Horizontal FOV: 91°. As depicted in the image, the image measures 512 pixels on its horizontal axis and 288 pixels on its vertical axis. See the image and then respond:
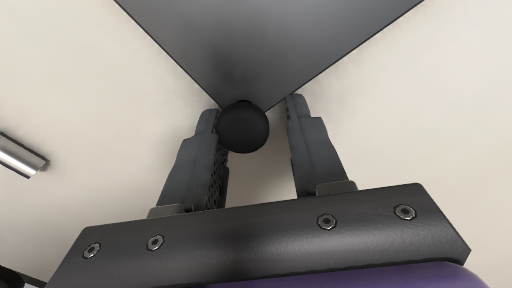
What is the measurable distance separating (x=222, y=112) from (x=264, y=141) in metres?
0.026

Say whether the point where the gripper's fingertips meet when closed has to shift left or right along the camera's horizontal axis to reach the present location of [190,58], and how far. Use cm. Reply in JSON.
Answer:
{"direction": "left", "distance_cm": 3.4}

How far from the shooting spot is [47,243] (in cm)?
25.0

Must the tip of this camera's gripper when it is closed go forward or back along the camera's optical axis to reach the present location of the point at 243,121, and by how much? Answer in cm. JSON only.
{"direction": "back", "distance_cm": 3.0}

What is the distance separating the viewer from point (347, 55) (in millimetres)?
144

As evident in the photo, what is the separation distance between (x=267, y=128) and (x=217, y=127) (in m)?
0.025

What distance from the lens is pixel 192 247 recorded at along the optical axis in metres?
0.061

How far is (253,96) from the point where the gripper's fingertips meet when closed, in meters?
0.017

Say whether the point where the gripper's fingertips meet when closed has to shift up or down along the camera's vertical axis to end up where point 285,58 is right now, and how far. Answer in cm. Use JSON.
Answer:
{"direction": "up", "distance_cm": 3.1}

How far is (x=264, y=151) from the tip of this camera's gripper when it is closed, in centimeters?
3.7

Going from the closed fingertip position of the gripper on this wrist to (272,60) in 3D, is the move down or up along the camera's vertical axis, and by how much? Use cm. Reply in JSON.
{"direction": "up", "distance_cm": 3.0}

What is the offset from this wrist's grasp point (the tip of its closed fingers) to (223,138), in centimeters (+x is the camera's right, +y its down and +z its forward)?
(-1.6, 1.1, -2.4)

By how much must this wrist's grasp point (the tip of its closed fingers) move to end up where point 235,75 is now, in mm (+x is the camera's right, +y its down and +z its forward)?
(-11, -24, -17)

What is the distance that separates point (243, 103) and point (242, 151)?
26 mm

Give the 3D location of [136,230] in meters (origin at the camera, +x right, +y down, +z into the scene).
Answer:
(-0.033, 0.024, 0.069)

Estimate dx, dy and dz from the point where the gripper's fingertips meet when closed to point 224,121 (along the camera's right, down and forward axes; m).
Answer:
(-0.015, 0.002, -0.030)

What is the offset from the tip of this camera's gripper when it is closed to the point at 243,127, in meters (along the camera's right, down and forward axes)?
(-0.006, 0.005, -0.028)

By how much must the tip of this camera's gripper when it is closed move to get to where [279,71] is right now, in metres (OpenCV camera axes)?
(0.013, -0.025, -0.018)

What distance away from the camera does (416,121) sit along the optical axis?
0.558 feet

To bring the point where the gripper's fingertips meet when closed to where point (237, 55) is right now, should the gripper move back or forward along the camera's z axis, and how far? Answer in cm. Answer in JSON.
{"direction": "back", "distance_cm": 2.3}
